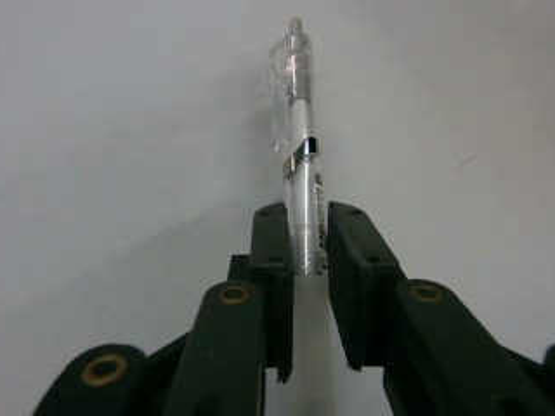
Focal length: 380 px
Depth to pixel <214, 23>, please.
around 16.6 centimetres

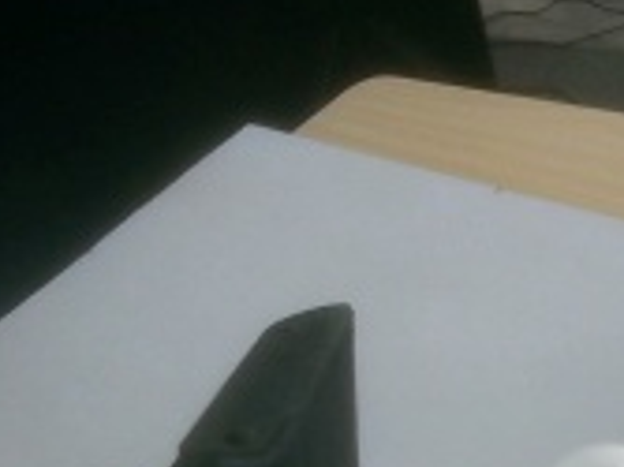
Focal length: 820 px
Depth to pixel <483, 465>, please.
around 26.3 centimetres

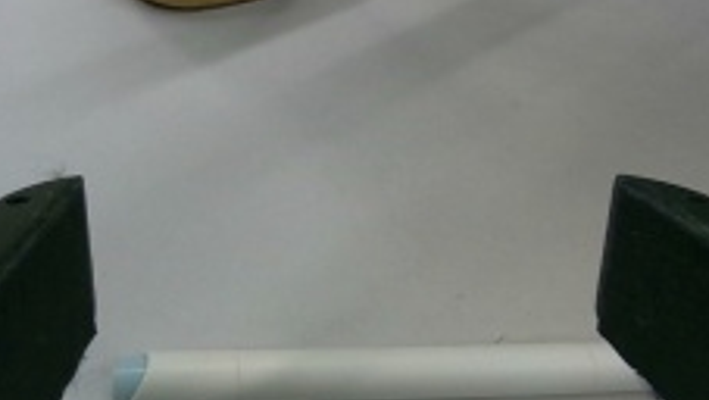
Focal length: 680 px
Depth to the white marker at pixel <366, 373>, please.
around 16.6 centimetres

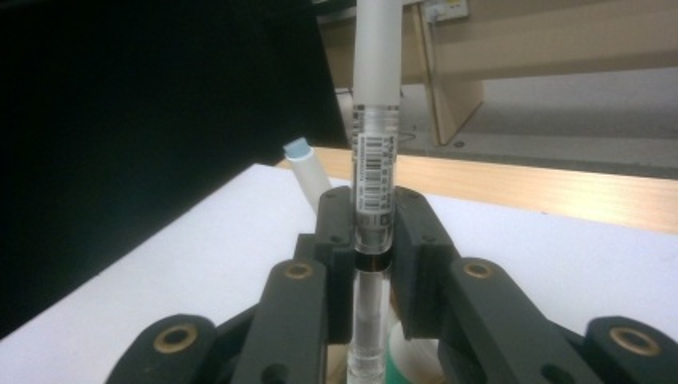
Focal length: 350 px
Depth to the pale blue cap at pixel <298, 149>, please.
around 15.2 centimetres

